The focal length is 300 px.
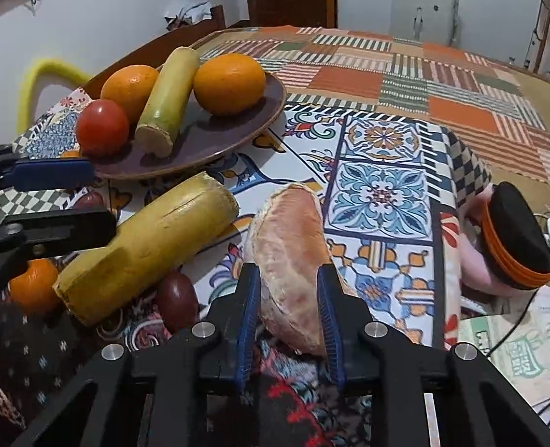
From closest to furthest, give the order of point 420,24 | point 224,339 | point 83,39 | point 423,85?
point 224,339 → point 423,85 → point 83,39 → point 420,24

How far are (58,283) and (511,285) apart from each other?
0.400 m

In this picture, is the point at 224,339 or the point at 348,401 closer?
the point at 224,339

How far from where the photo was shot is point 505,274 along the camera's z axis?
258 millimetres

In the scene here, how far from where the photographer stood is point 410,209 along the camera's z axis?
174 millimetres

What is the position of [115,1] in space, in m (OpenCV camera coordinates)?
(-0.906, -1.204, 1.134)

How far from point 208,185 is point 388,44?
1089mm

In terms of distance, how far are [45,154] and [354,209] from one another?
0.362 metres

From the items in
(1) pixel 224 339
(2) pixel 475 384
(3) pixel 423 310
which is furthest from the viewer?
(3) pixel 423 310

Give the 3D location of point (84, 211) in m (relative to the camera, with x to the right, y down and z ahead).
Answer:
(-0.080, -0.004, 0.106)

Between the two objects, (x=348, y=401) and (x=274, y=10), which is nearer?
(x=348, y=401)

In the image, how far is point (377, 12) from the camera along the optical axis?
1.518 meters

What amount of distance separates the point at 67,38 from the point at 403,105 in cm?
149.4

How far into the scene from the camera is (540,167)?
1.455 ft

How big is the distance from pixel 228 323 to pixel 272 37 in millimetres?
1198

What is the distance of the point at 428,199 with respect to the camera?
17.7 centimetres

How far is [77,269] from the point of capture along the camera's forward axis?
124 mm

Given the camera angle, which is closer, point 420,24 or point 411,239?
point 411,239

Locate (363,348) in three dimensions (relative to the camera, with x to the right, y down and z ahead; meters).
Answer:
(0.024, 0.034, 0.073)

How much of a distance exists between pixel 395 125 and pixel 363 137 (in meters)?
0.037

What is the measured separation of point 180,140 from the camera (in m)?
0.234

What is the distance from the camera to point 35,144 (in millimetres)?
298

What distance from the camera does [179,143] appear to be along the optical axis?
232 millimetres
